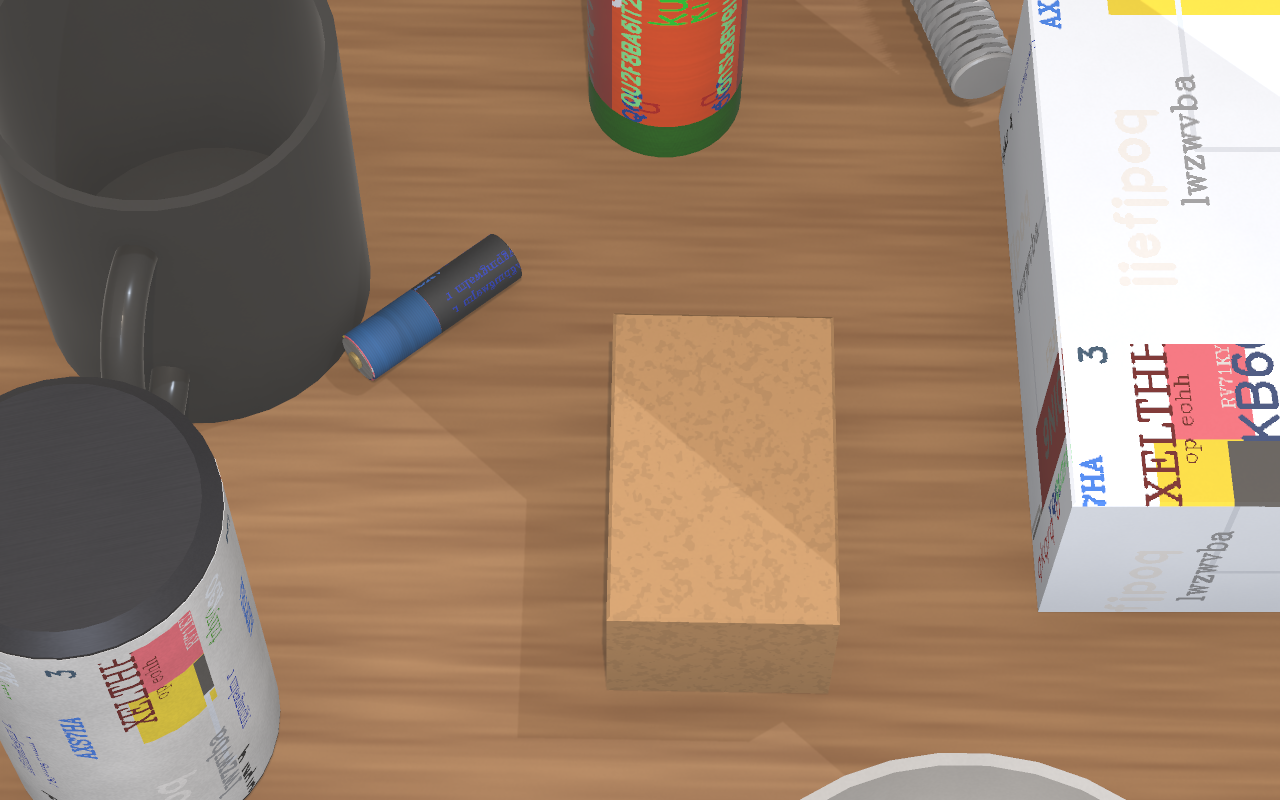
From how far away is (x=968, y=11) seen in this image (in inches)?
29.93

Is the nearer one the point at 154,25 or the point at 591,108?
the point at 154,25

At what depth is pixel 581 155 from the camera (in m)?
0.769

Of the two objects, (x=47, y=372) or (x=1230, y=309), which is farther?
(x=47, y=372)

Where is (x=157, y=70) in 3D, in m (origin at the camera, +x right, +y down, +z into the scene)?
(-0.127, -0.087, 0.731)

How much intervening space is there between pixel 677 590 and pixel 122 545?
14.3cm

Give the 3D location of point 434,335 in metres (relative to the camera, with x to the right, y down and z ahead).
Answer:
(-0.054, -0.017, 0.733)

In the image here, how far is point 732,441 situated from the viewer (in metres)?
0.678

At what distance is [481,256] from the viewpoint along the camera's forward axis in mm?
737

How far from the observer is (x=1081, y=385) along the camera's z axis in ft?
2.183

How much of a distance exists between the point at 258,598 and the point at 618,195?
0.152 m

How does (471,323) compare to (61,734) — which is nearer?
(61,734)

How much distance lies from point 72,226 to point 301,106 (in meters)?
0.098

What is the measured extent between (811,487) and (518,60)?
0.179 metres

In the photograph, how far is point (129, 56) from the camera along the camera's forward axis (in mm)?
721

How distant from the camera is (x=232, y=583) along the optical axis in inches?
23.68

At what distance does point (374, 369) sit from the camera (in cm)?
72.5
